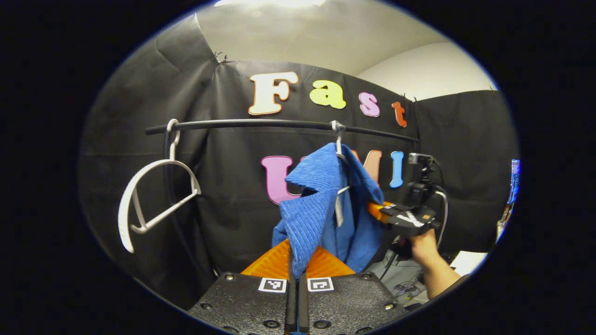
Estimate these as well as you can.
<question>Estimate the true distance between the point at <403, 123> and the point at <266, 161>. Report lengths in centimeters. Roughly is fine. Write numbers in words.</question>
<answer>One hundred nine centimetres</answer>
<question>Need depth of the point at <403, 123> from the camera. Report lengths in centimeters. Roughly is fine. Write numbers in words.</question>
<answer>Ninety-two centimetres</answer>
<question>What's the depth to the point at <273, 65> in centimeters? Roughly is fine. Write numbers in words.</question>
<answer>Sixty-seven centimetres</answer>
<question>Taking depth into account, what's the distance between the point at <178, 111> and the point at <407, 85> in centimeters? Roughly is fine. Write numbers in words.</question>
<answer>Two hundred four centimetres</answer>
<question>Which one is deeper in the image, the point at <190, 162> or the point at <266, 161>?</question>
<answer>The point at <266, 161></answer>
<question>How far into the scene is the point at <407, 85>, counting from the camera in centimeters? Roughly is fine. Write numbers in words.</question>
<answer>One hundred nine centimetres</answer>
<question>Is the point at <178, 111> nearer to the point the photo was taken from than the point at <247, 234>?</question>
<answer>Yes</answer>
